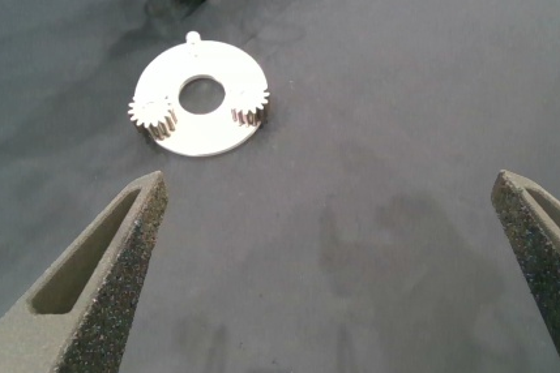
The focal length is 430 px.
true width of the silvery toothed gear at (193, 133) (inches): 5
